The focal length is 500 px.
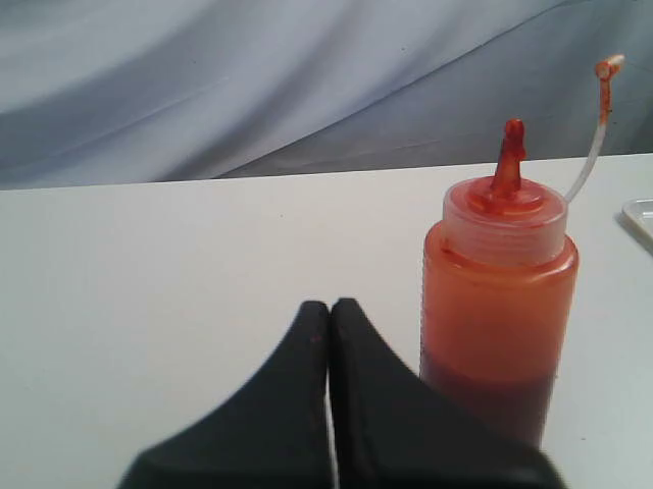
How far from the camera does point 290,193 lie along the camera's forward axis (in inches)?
24.41

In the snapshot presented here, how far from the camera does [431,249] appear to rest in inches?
9.15

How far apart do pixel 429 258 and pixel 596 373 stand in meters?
0.198

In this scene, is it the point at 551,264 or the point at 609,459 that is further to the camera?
the point at 609,459

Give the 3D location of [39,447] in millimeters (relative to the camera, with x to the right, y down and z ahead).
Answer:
(-182, 144, 324)

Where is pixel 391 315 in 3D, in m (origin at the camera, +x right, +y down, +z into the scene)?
(0.054, 0.076, 0.409)

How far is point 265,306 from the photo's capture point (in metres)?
0.431

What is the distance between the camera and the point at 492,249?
0.683ft

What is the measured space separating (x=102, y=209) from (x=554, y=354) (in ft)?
1.791

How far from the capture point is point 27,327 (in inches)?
16.93

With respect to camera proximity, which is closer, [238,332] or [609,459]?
[609,459]

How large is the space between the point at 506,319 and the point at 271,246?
32.8cm

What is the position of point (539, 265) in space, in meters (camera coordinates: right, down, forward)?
(0.089, 0.018, 0.209)

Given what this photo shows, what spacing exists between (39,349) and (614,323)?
1.469ft

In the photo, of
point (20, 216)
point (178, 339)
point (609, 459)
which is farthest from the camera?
point (20, 216)

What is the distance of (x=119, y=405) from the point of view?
349 millimetres

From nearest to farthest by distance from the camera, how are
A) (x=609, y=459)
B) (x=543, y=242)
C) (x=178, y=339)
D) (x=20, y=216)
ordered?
(x=543, y=242)
(x=609, y=459)
(x=178, y=339)
(x=20, y=216)

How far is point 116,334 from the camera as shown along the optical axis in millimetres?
414

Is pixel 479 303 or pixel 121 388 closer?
pixel 479 303

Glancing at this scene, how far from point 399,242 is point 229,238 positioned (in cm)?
18.0

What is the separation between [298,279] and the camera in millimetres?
461

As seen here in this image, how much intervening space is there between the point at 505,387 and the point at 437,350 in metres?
0.034

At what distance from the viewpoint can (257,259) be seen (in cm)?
49.4
